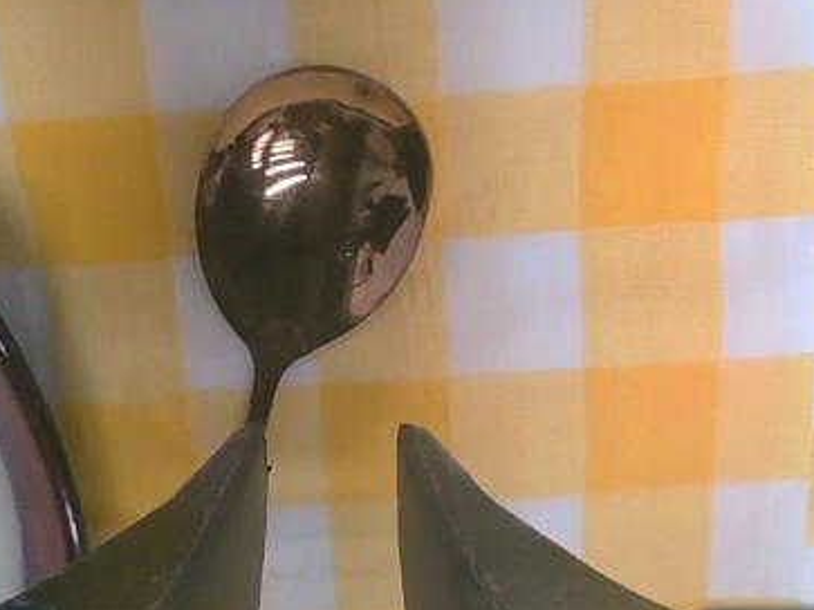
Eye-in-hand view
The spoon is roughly 4.6cm across.
